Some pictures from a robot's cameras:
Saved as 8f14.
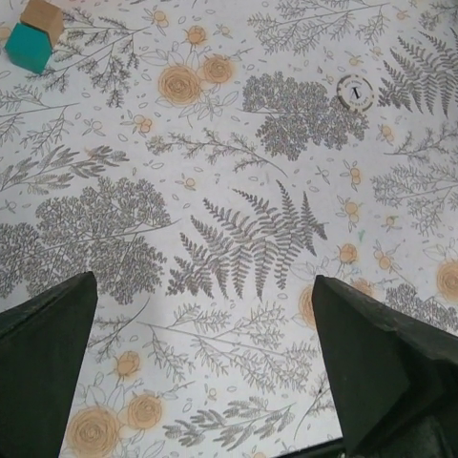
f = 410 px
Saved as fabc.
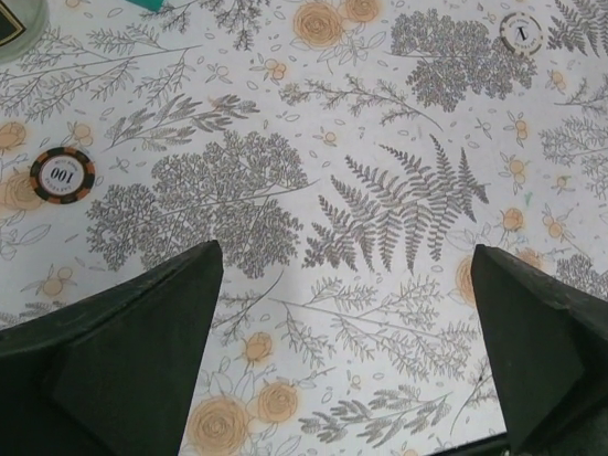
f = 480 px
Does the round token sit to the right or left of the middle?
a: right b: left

a

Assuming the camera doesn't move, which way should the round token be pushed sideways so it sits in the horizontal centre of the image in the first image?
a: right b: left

b

